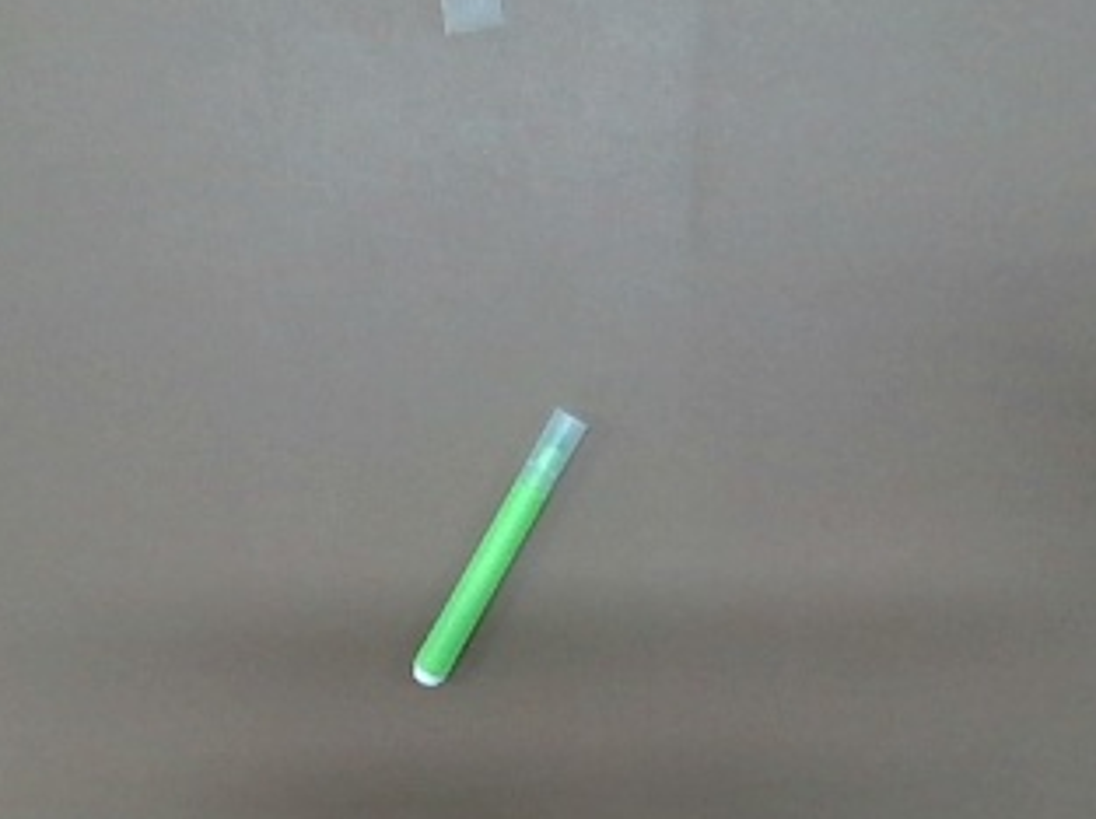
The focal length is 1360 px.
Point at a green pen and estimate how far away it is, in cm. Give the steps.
Position in the image: (509, 526)
Endpoints: (422, 684), (573, 415)
Size in pixels = √((573 − 422)² + (684 − 415)²) = 308 px
Physical size ≈ 13.4 cm
Depth = focal length × physical size ÷ size in pixels = 1360 × 13.4 ÷ 308 = 59.2 cm
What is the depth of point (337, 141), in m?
0.560
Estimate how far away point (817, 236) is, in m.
0.561
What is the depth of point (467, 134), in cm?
55.8
